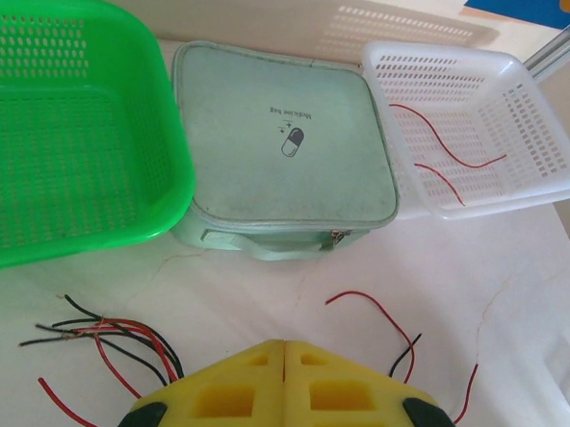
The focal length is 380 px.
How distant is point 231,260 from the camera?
0.433m

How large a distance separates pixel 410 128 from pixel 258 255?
369 millimetres

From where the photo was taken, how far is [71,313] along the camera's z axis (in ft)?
1.158

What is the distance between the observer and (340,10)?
0.565 meters

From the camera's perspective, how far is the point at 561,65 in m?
0.743

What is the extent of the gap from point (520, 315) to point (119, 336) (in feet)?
1.819

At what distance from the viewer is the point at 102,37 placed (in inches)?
15.69

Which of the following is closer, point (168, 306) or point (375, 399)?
point (375, 399)

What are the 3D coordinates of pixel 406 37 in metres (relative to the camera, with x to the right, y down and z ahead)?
(0.207, -0.298, 0.647)

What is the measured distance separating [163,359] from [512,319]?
49.6 cm

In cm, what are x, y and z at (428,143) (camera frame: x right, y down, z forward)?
(23.7, -11.5, 62.7)

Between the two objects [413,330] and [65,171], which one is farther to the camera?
[413,330]

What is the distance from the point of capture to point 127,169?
0.422m

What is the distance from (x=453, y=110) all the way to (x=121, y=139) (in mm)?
563

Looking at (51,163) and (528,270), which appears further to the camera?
(528,270)

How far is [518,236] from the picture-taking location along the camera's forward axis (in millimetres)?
635

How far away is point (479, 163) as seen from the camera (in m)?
0.656

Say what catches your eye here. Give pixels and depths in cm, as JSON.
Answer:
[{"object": "green basket", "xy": [174, 144], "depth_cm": 35.5}, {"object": "white basket", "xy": [509, 204], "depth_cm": 49.3}, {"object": "pale green case", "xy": [288, 173], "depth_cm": 40.4}]
